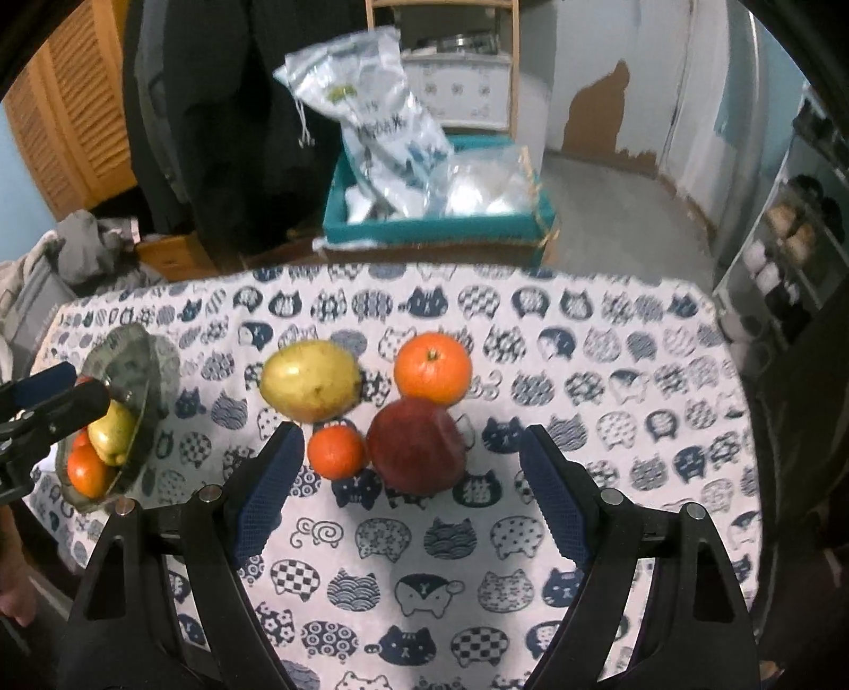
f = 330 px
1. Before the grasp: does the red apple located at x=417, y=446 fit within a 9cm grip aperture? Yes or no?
Yes
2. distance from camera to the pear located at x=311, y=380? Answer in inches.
That's 9in.
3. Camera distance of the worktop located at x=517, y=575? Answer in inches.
Looks like 7in.
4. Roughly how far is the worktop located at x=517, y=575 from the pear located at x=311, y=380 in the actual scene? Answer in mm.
Best guess: 216mm.
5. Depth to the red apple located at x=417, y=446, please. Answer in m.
0.20m from the camera.
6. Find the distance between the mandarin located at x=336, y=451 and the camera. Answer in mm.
224mm.
